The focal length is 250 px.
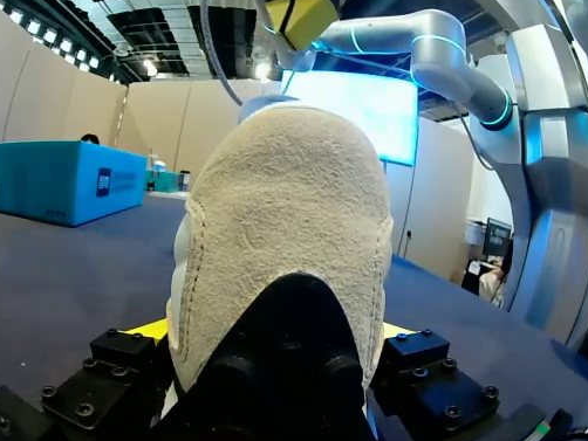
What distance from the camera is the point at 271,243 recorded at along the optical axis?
0.072 metres

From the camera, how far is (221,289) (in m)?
0.068

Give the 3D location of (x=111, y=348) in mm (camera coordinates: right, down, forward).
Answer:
(-58, 42, 57)

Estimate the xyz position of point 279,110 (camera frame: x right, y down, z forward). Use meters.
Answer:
(-0.004, -0.038, 0.080)

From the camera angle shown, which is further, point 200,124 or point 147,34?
point 147,34

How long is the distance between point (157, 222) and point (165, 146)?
7.185 ft

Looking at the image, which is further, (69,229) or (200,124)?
(200,124)

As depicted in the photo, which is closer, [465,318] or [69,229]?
[465,318]

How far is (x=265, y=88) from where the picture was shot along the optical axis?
84.53 inches

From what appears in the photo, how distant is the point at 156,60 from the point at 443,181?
5.477 metres

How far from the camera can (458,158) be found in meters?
2.239

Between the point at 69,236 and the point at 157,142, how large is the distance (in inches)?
94.63

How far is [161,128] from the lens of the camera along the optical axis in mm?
2188

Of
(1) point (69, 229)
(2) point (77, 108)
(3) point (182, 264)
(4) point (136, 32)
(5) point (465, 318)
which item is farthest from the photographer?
(4) point (136, 32)

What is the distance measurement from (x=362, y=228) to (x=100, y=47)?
5948 mm

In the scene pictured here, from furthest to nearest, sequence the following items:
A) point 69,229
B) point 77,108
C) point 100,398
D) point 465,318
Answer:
point 77,108, point 69,229, point 465,318, point 100,398

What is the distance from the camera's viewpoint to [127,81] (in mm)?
3917

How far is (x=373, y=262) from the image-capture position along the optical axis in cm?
7.8

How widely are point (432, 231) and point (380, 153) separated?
1.289 metres

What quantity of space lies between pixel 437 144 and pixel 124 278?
9.118ft

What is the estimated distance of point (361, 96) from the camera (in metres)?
1.600

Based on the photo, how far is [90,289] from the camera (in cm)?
14.9

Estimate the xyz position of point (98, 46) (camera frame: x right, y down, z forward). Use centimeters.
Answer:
(-383.6, -363.8, 286.2)
